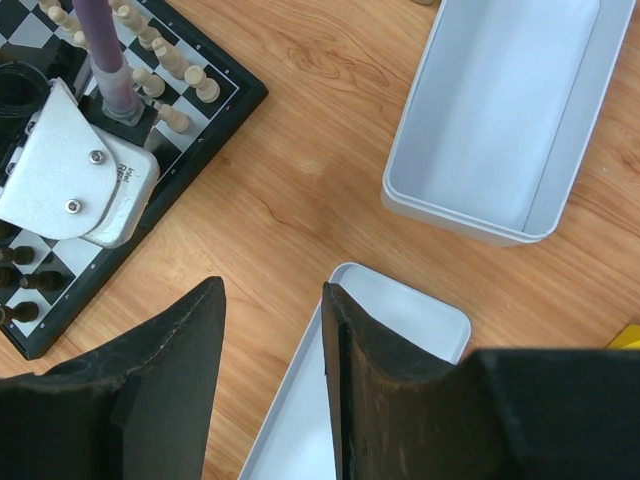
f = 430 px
the dark pawn seen at x=23, y=312 L/R of the fingertips: left
distance, fingertips to the white tray seen at x=291, y=455: 21.2 centimeters
required lateral move for the board seen at x=5, y=20: left
the board seen at x=5, y=20 forward offset from the jaw tips along the gripper's axis: 29.2 centimeters
depth of the dark pawn seen at x=23, y=312: 32.7 centimeters
